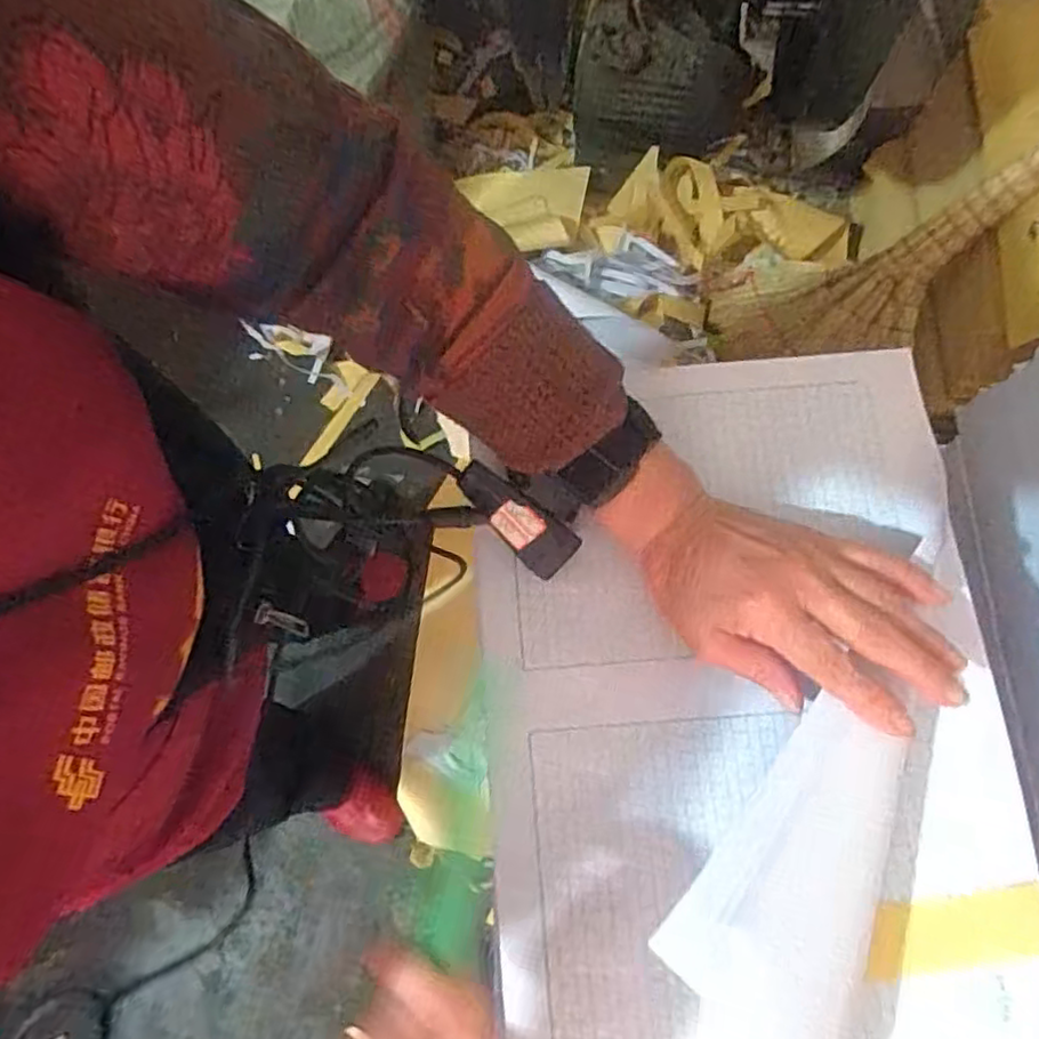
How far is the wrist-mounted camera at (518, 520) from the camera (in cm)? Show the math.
Opposite edges: (467, 465), (568, 561)
True span ≈ 7.1 cm
Apparent span = √((568 − 467)² + (561 − 465)²) = 139 px
Focal length ≈ 740 px
Depth = focal length × true span ÷ apparent span = 740 × 7.1 ÷ 139 = 37.8 cm
